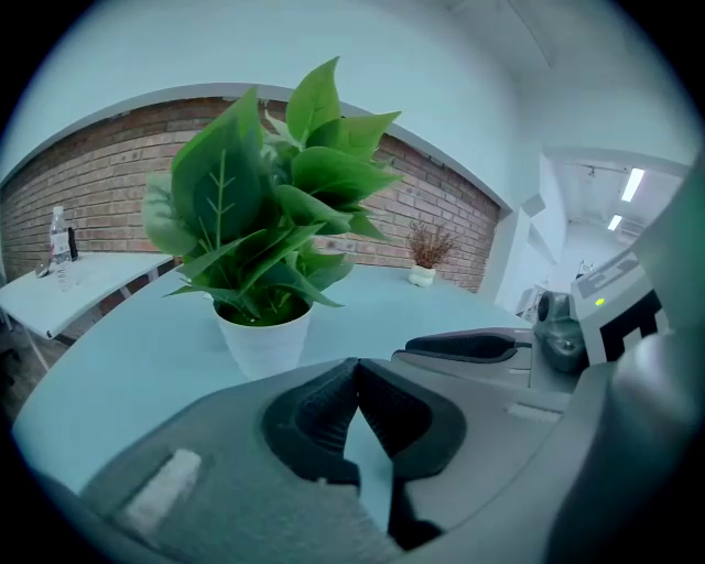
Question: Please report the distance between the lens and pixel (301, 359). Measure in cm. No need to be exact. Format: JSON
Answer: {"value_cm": 21}

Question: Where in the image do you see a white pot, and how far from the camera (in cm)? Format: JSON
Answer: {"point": [264, 342], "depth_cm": 13}

